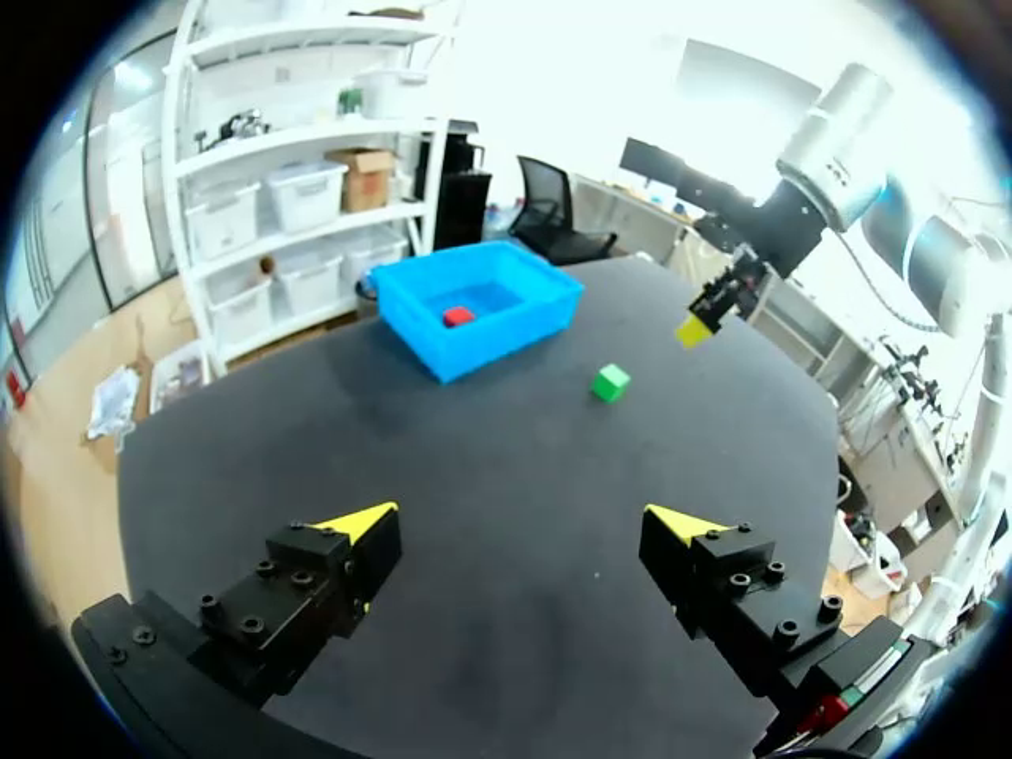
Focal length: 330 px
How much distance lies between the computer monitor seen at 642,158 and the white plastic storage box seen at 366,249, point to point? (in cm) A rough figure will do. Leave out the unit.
275
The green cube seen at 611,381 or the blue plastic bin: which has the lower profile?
green cube
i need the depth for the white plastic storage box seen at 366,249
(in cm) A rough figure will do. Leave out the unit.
135
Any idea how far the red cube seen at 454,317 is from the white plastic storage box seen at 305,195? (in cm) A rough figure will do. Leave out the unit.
103
